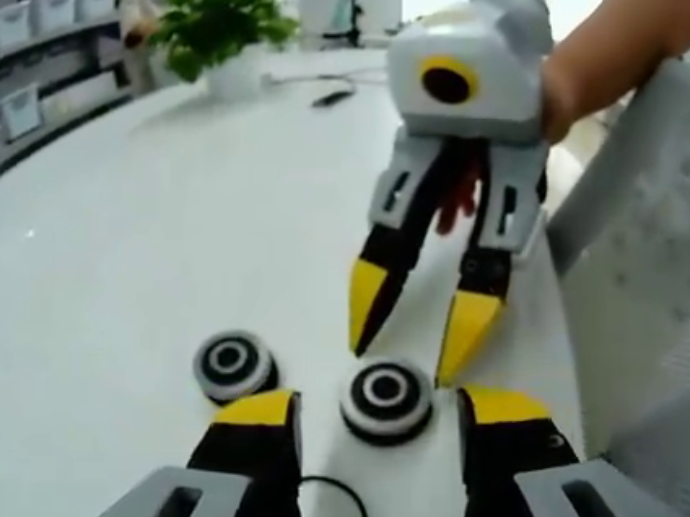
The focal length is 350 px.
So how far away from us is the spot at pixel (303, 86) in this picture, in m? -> Its depth is about 0.771 meters.
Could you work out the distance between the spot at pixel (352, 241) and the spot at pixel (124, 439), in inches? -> I'd say 8.4 inches.
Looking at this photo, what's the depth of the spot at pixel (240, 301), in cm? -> It's about 22.3 centimeters away.
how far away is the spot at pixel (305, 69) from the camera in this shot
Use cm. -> I'd estimate 102.0 centimeters.
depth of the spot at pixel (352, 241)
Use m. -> The depth is 0.268 meters.
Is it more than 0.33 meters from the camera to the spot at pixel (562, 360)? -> no
